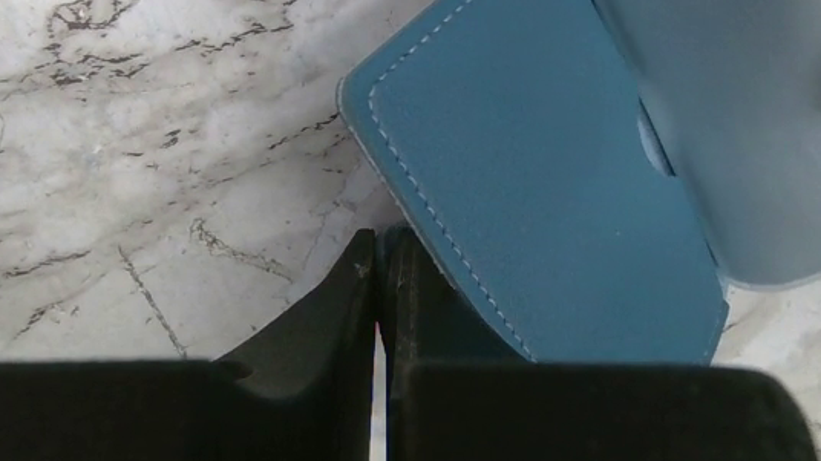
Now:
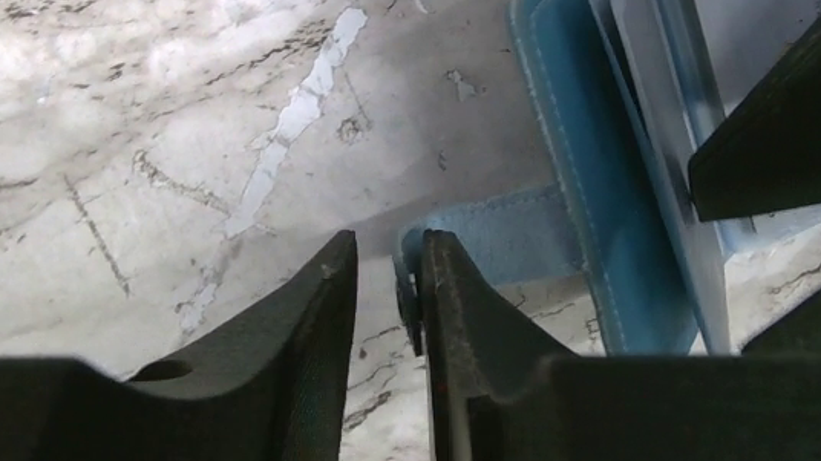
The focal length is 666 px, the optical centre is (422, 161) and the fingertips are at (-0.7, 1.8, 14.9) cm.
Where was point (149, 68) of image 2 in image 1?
[207, 133]
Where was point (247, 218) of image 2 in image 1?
[310, 283]
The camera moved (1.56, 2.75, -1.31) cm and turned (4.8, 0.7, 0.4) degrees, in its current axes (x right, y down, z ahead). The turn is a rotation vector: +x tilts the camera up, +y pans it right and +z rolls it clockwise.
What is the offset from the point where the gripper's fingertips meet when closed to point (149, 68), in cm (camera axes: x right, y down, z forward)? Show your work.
Match in image 1: (207, 133)
Lens distortion: small
Corrected for the turn = (207, 133) rotated by (-4.8, -0.7, -0.4) degrees = (198, 190)
Disparity in y = 190 - 68 = 122 px
Pixels from centre = 190 - 161 = 29 px
Depth = (focal length * move down - pixels from centre * move ahead) / disparity = (666 * 2.75 - 29 * (-1.31)) / 122 = (1831.5 - (-37.99)) / 122 = 1869.49 / 122 = 15.3 cm
Right of the camera = (x - centre x) * depth / focal length = (149 - 422) * 15.3 / 666 = -6.3 cm
Down from the camera = (y - centre y) * depth / focal length = (68 - 161) * 15.3 / 666 = -2.1 cm
Offset = (right, down, depth) - fingertips = (-6.3, -2.1, 15.3) - (-0.7, 1.8, 14.9) = (-5.6, -3.9, 0.4) cm
Is that point where the fingertips would close? no
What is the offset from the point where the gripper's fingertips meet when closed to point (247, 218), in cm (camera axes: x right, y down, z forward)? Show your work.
Match in image 1: (310, 283)
Lens distortion: small
Corrected for the turn = (310, 283) rotated by (-4.8, -0.7, -0.4) degrees = (300, 343)
Disparity in y = 343 - 218 = 125 px
Pixels from centre = 343 - 161 = 182 px
Depth = (focal length * move down - pixels from centre * move ahead) / disparity = (666 * 2.75 - 182 * (-1.31)) / 125 = (1831.5 - (-238.42)) / 125 = 2069.92 / 125 = 16.6 cm
Right of the camera = (x - centre x) * depth / focal length = (247 - 422) * 16.6 / 666 = -4.4 cm
Down from the camera = (y - centre y) * depth / focal length = (218 - 161) * 16.6 / 666 = 1.4 cm
Offset = (right, down, depth) - fingertips = (-4.4, 1.4, 16.6) - (-0.7, 1.8, 14.9) = (-3.7, -0.4, 1.7) cm
Is that point where the fingertips would close? maybe
